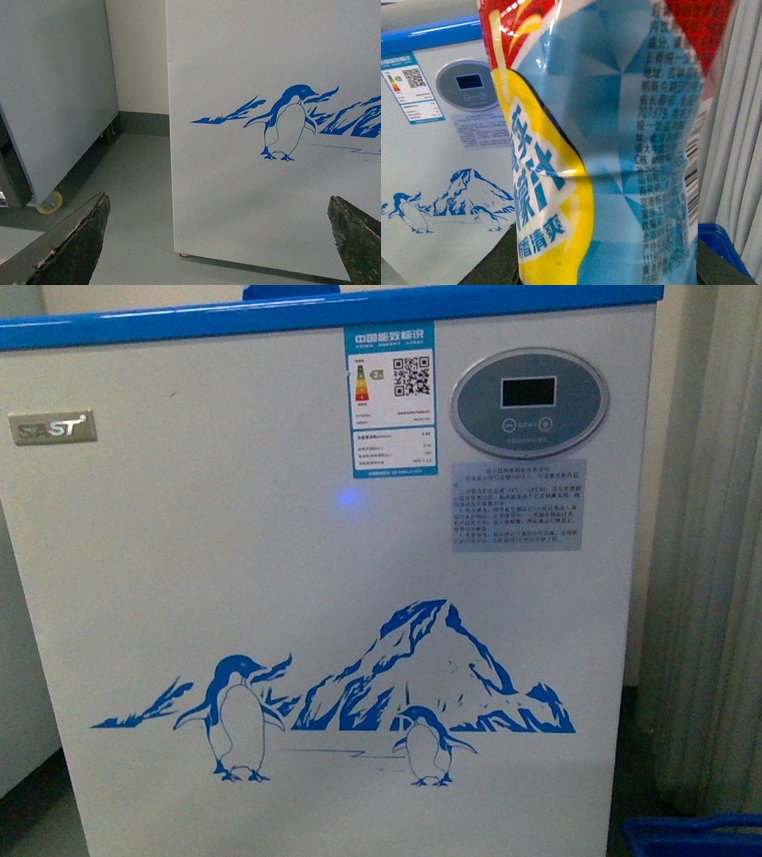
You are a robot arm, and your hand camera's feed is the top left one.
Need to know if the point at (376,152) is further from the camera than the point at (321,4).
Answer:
yep
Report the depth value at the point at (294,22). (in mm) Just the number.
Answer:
331
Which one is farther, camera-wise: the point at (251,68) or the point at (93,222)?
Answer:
point at (251,68)
